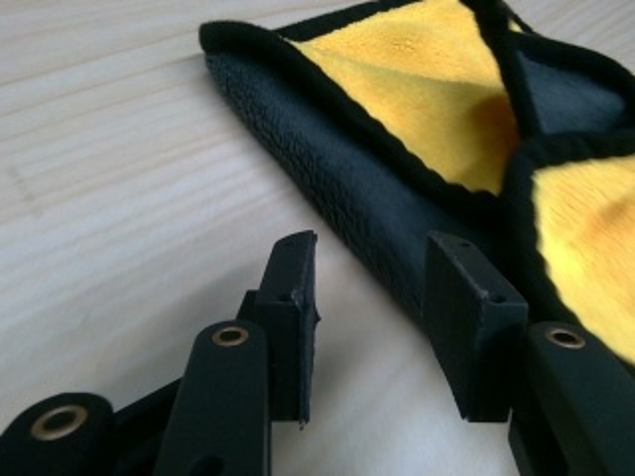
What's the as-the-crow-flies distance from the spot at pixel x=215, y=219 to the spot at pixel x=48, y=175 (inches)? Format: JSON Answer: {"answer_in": 2}
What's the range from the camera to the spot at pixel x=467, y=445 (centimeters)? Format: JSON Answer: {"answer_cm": 12}
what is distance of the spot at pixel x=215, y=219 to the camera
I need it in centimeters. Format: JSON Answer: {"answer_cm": 13}
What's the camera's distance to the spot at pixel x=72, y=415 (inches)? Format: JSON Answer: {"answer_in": 2}
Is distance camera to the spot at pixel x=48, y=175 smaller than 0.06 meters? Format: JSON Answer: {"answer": false}
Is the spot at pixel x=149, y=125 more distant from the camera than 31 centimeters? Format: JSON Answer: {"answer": false}
